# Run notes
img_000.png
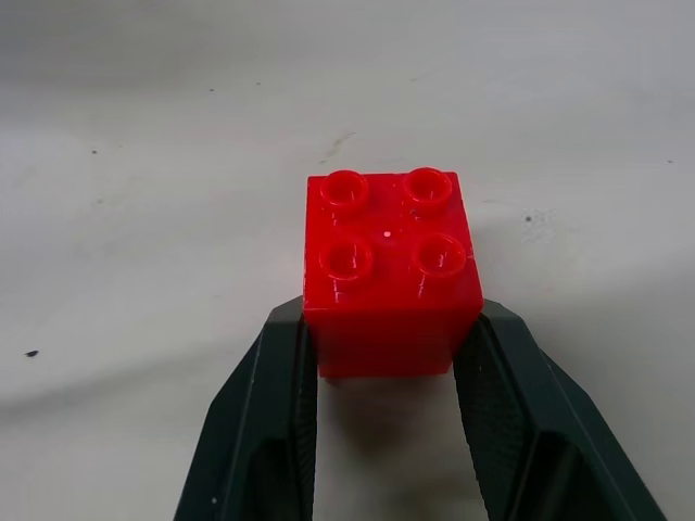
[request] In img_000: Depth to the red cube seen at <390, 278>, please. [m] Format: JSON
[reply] {"result_m": 0.076}
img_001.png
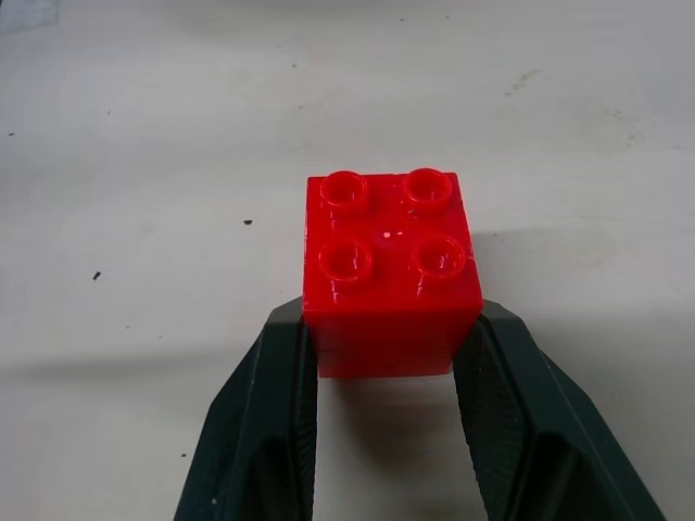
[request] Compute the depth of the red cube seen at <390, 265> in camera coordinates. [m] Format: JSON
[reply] {"result_m": 0.077}
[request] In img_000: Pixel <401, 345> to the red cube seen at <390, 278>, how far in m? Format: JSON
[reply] {"result_m": 0.016}
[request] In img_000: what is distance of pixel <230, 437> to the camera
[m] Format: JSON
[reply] {"result_m": 0.060}
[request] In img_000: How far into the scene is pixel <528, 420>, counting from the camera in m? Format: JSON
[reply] {"result_m": 0.061}
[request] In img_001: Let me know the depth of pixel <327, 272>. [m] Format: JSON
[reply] {"result_m": 0.073}
